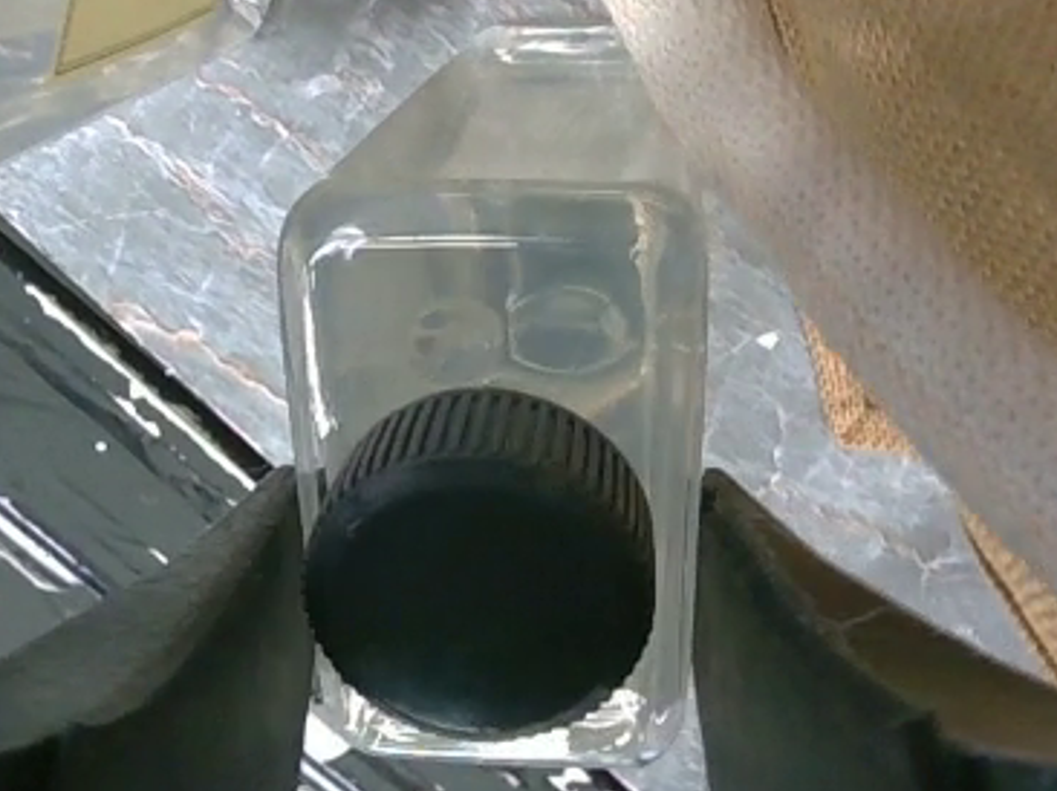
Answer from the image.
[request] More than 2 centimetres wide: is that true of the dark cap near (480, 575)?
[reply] Yes.
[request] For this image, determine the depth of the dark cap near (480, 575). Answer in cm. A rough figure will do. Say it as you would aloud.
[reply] Eleven centimetres.
